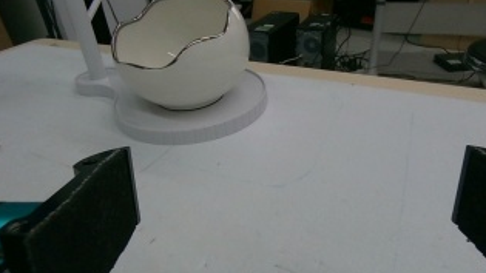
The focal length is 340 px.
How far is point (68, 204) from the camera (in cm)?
6.2
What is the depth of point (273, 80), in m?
0.419
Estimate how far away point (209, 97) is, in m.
0.324
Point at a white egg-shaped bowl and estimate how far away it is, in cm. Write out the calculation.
Pixel: (185, 71)
Edges: (130, 87), (240, 13)
Size in the image = √((240 − 130)² + (87 − 13)²) = 133 px
Real size ≈ 12.3 cm
Depth = focal length × real size ÷ size in the image = 340 × 12.3 ÷ 133 = 31.4 cm
